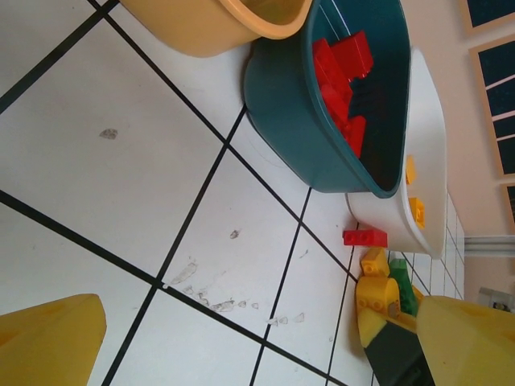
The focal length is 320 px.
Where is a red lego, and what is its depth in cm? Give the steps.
Pixel: (372, 237)
Edges: (343, 236), (386, 238)
Span in the image = sqrt((386 - 343)^2 + (238 - 236)^2) = 43 px
Physical span: about 4.5 cm
Distance = focal length * physical span / span in the image = 320 * 4.5 / 43 = 33.5 cm
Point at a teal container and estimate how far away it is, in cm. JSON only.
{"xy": [288, 114], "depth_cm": 20.4}
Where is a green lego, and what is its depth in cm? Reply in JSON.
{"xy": [397, 265], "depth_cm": 40.1}
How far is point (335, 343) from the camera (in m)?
0.30
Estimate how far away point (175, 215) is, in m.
0.18
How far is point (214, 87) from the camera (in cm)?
21.2
